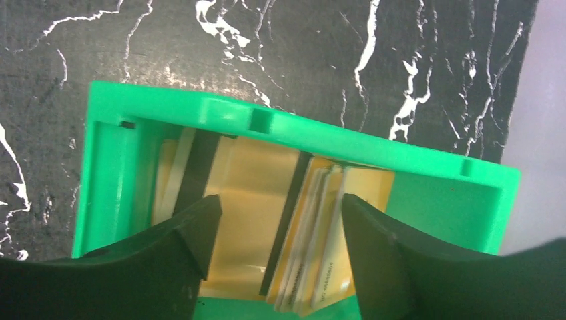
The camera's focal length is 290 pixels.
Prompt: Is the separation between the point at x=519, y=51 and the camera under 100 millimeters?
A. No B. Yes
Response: A

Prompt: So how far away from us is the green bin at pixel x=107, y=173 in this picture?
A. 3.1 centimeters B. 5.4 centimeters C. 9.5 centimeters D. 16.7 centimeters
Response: C

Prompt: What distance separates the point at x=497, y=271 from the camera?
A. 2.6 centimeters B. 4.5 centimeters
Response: B

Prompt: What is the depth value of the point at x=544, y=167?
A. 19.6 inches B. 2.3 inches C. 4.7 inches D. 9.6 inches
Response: D

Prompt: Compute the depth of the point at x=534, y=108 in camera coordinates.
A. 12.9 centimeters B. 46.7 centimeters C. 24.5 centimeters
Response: C

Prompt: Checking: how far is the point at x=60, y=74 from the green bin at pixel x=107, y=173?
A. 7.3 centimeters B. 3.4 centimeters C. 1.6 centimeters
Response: A

